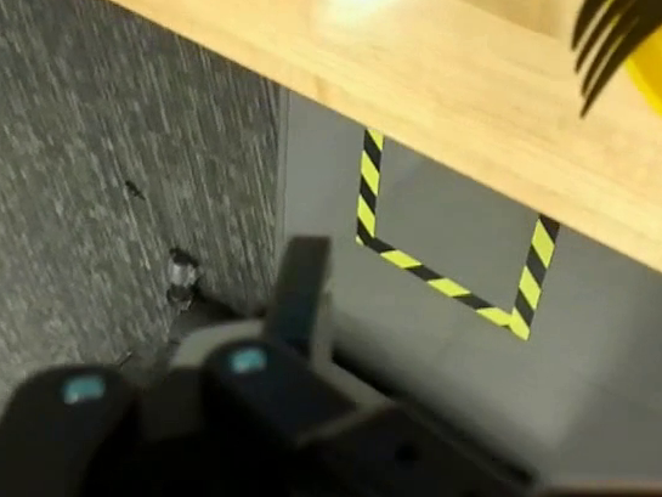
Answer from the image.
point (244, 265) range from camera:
2.70 m
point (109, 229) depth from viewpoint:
3.09 m
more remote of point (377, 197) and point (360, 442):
point (377, 197)
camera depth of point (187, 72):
2.33 m
